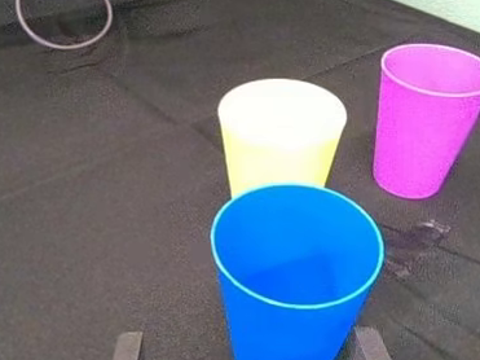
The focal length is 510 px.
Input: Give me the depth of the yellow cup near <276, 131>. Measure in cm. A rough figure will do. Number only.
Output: 28
